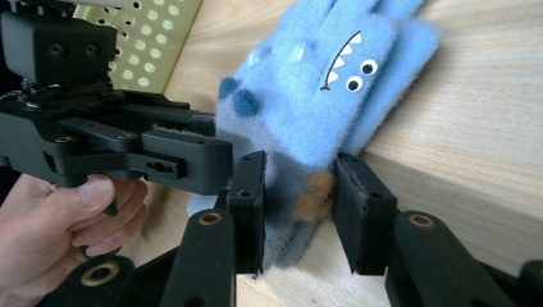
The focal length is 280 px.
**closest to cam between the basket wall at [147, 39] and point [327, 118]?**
point [327, 118]

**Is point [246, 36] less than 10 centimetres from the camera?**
no

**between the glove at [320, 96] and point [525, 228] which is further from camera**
glove at [320, 96]

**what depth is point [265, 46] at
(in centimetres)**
13.7

